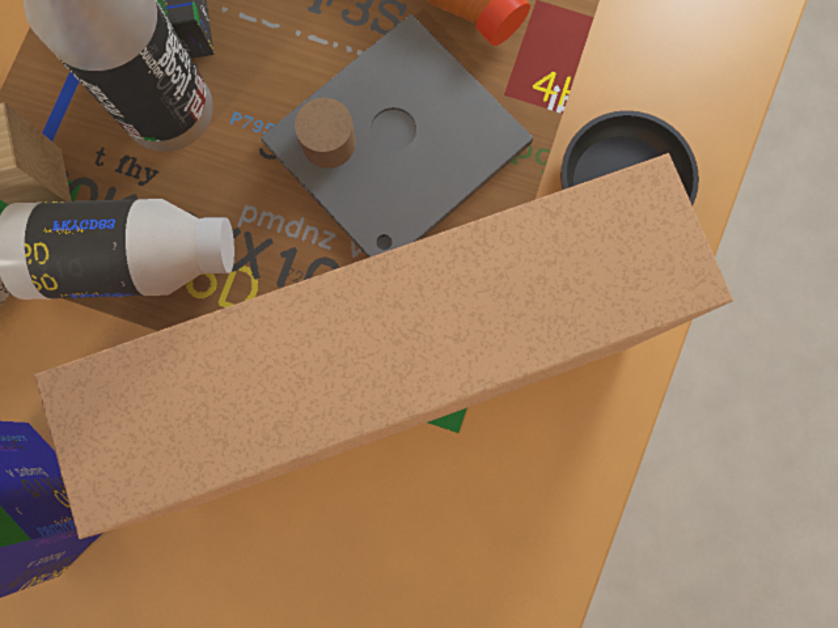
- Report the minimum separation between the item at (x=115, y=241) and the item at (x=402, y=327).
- 4.8 centimeters
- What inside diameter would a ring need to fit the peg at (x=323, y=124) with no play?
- 3.1 centimeters
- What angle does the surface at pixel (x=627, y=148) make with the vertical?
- 90°
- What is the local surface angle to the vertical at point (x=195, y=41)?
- 0°
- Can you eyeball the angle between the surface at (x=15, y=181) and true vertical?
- 0°
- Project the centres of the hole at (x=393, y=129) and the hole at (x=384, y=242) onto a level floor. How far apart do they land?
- 6.8 centimeters
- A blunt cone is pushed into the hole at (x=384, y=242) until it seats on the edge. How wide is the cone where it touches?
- 0.9 centimeters
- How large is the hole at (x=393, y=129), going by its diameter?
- 2.7 centimeters
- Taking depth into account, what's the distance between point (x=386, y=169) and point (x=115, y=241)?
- 15.2 centimeters
